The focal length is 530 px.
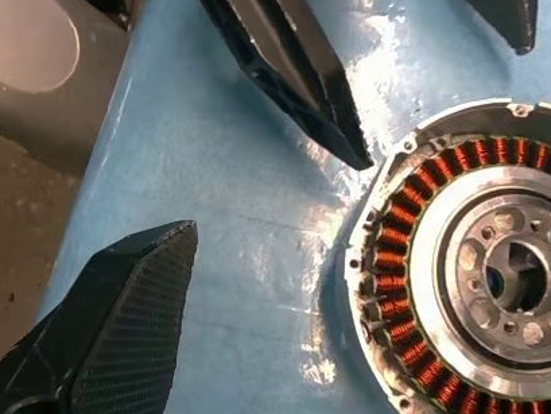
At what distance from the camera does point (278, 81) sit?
13.3cm

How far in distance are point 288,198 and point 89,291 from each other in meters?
0.099

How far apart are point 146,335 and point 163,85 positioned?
113 millimetres

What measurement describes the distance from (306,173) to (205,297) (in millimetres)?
49

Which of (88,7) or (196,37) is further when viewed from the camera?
(88,7)

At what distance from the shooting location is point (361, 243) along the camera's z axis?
0.143m

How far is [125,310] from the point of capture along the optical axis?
0.238 feet

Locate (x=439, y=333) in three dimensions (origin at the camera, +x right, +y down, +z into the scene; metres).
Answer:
(0.044, 0.033, 0.139)

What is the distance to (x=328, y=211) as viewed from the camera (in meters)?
0.168

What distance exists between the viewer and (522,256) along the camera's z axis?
144 millimetres

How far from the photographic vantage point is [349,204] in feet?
0.551

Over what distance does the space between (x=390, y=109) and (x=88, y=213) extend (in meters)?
0.102

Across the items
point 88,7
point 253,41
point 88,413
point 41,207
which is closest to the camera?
point 88,413

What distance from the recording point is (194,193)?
16.8 cm

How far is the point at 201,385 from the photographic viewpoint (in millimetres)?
159

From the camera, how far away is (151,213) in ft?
0.545

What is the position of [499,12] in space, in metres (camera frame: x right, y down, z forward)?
(0.076, -0.066, 0.171)

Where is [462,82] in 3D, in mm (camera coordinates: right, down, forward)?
(65, -43, 177)

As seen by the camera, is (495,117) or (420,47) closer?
(495,117)

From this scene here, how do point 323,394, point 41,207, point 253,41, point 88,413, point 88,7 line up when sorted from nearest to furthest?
point 88,413 → point 253,41 → point 323,394 → point 88,7 → point 41,207

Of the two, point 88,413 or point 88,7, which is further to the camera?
point 88,7

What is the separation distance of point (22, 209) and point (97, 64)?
1.847 feet
